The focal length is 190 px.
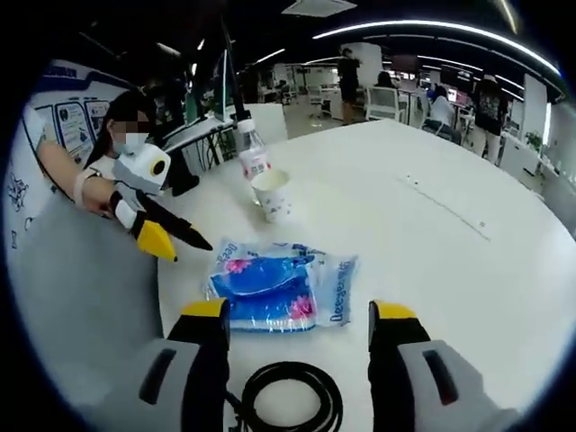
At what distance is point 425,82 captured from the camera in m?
2.16

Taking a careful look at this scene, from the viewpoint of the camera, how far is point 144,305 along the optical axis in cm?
22.1

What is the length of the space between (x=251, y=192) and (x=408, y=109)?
3624 mm

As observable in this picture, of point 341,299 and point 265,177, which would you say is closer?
point 341,299

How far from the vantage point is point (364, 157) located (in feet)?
1.74

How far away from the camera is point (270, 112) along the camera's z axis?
1858 millimetres

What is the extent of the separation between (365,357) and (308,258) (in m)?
0.15

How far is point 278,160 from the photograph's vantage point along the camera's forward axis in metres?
0.57

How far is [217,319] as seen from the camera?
0.08 meters

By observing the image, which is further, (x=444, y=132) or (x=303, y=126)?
(x=303, y=126)

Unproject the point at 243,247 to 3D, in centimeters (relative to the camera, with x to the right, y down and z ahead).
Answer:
(-8.7, 4.6, 30.2)

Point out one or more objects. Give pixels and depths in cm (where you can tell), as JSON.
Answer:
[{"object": "cup", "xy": [273, 194], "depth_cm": 30.0}, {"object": "blue tissue pack", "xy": [281, 286], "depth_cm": 20.9}, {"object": "white table", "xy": [449, 234], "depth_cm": 27.2}, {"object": "black cable coil", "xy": [286, 405]}, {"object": "bottle", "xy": [253, 160], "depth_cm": 33.5}]

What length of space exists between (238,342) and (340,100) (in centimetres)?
427.1

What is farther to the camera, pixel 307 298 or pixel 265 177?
pixel 265 177

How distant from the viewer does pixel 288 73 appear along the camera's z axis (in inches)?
169.49

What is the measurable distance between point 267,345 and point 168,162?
11.04 inches

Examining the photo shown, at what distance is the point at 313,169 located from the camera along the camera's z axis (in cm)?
49.9

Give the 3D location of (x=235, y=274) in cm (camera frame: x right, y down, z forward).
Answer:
(-8.8, 7.8, 25.6)
